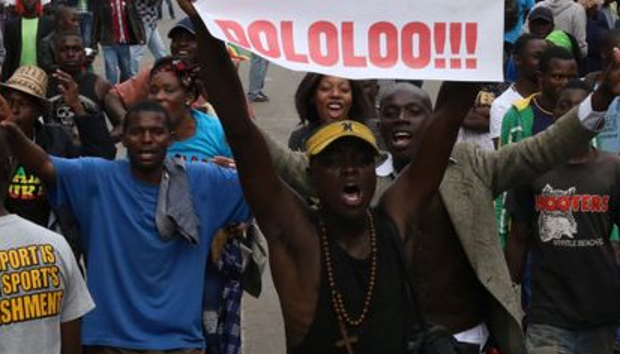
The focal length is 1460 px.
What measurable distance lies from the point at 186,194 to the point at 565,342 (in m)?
1.58

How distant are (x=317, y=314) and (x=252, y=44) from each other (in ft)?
2.39

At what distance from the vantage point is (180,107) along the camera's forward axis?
254 inches

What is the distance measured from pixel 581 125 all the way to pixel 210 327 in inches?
84.1

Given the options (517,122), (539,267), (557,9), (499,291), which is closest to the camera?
(499,291)

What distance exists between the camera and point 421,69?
3886mm

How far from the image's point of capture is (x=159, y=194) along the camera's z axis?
17.3 feet

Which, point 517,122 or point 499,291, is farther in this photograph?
point 517,122

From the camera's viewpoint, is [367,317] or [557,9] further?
[557,9]

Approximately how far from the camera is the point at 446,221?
486 centimetres

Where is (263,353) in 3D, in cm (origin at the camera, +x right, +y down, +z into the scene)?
(-26, 99, 824)

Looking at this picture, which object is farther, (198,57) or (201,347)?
(201,347)

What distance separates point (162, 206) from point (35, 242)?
1211mm

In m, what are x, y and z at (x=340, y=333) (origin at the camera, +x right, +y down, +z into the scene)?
(0.08, 0.41, 3.80)

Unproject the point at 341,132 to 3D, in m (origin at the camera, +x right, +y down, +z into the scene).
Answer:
(0.08, -0.12, 3.89)

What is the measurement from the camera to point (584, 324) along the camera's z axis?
5.60 metres

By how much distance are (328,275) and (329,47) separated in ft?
2.00

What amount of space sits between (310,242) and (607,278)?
7.20 feet

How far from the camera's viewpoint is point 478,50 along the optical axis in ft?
13.0

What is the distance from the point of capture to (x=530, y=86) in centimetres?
782

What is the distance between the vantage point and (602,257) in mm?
5776

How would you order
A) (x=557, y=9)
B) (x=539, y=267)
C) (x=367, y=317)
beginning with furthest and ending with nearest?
(x=557, y=9) → (x=539, y=267) → (x=367, y=317)

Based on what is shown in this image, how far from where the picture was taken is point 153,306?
523cm
